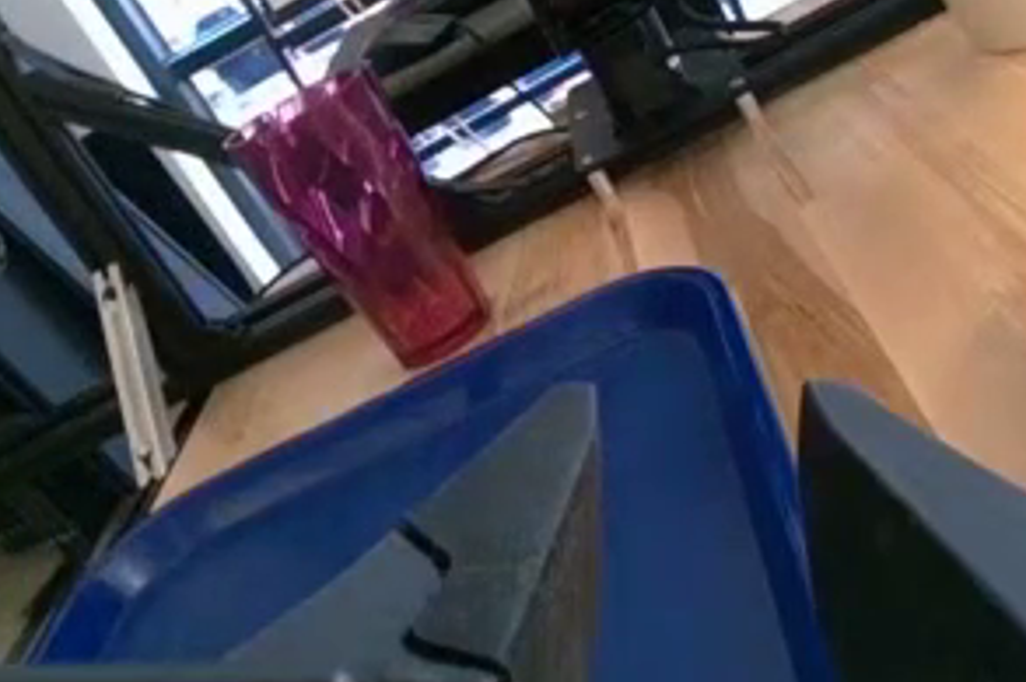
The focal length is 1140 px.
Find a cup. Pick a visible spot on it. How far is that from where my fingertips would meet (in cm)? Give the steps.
Where the fingertips would meet: at (701, 428), depth ≈ 10.9 cm
Cup: at (365, 215), depth ≈ 61.0 cm
Ahead = object depth − fingertip depth = 61.0 − 10.9 = 50.1 cm
Right of the fingertips ≈ -13.2 cm
Down from the fingertips ≈ -3.0 cm
Total distance = √(ahead² + right² + down²) = √(50.1² + (-13.2)² + (-3.0)²) = 51.9 cm
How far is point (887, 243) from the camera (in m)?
0.51
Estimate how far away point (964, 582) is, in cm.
6.9
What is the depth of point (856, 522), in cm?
8.8
